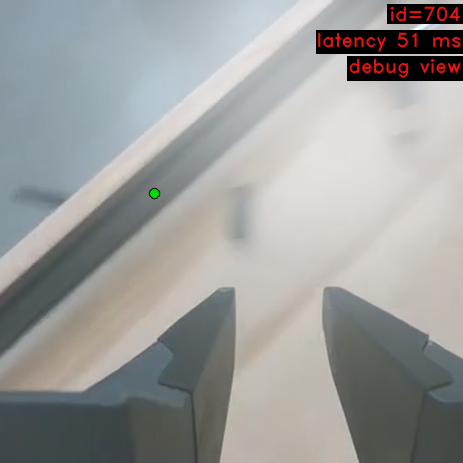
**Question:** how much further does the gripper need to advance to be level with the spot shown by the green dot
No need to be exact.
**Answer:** 13 cm

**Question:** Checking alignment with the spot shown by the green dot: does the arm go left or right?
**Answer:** Left

